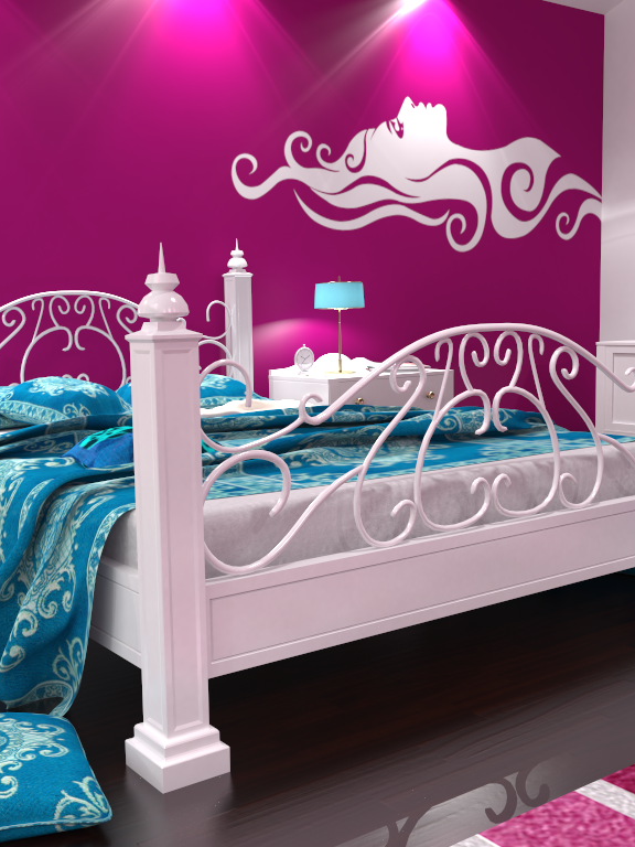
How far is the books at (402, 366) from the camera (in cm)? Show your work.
Edge pixels: (366, 367), (431, 365)
Physical span ~ 30.5 cm
Span in pixels = sqrt((431 - 366)**2 + (367 - 365)**2) = 65 px
Focal length ~ 980 px
Depth = focal length * physical span / span in pixels = 980 * 30.5 / 65 = 459.8 cm
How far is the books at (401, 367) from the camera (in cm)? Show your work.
Edge pixels: (367, 367), (418, 367)
Physical span ~ 23.6 cm
Span in pixels = 418 - 367 = 51 px
Depth = focal length * physical span / span in pixels = 980 * 23.6 / 51 = 453.5 cm
